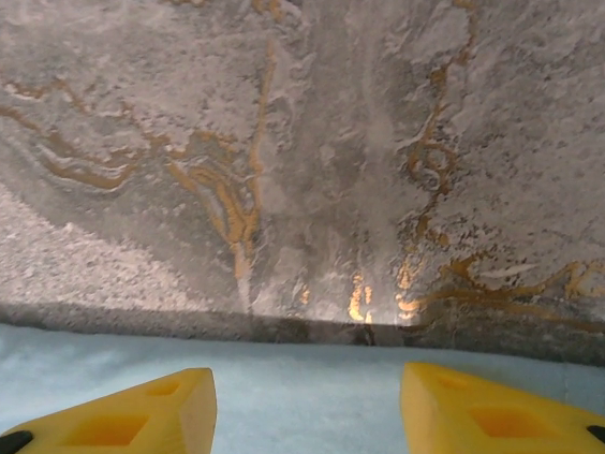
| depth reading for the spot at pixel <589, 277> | 3.3 inches |
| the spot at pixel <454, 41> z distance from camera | 3.0 inches |
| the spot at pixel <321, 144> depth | 3.6 inches |
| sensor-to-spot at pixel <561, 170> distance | 3.1 inches |
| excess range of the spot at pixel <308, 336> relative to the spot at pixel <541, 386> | 0.8 inches |
